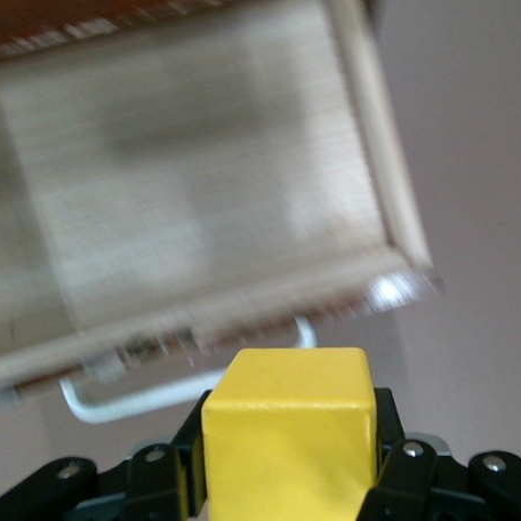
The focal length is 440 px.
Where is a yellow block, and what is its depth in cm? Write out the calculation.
Position in the image: (289, 418)
Endpoints: (203, 434), (375, 434)
Span in pixels = 375 - 203 = 172 px
Real span ≈ 4.8 cm
Depth = focal length * real span / span in pixels = 440 * 4.8 / 172 = 12.3 cm
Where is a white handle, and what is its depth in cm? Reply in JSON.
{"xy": [90, 411], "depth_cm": 28.2}
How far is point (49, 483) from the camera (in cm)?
10.1
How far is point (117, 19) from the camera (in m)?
0.217
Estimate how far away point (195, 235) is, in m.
0.307
